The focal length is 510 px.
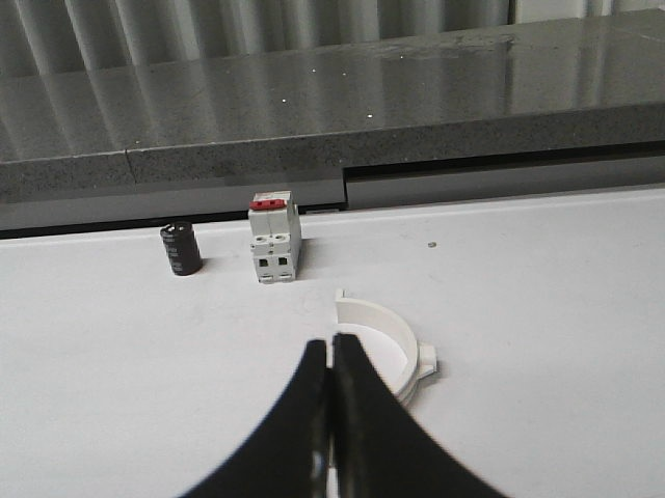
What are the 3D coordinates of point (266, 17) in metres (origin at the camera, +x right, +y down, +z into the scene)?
(-0.131, -0.460, 1.075)

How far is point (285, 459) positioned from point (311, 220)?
19.84 inches

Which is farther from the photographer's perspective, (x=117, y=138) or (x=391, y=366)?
(x=117, y=138)

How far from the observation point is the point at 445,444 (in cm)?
29.8

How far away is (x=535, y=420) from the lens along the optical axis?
30.5cm

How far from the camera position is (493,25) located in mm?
1058

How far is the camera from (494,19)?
1051 millimetres

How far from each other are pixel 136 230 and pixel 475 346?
0.413 metres

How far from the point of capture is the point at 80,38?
109.6cm

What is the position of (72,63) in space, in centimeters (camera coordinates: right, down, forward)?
(-57.1, -38.6, 114.8)

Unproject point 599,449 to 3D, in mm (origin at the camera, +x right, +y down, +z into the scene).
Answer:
(148, 117, 284)

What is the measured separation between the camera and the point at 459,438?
301mm

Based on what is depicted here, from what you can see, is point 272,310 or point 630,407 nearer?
point 630,407

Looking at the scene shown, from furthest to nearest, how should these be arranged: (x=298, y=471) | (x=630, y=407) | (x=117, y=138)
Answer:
(x=117, y=138)
(x=630, y=407)
(x=298, y=471)

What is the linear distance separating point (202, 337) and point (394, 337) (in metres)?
0.154

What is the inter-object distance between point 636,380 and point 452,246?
0.199m

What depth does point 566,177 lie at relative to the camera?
1.816 feet

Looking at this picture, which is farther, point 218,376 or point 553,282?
point 553,282

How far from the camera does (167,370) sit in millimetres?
382

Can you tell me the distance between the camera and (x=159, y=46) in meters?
1.112

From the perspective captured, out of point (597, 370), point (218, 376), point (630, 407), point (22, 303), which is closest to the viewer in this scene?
point (630, 407)

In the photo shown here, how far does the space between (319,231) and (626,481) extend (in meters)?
0.351

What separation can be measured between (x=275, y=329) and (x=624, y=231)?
33.2 centimetres
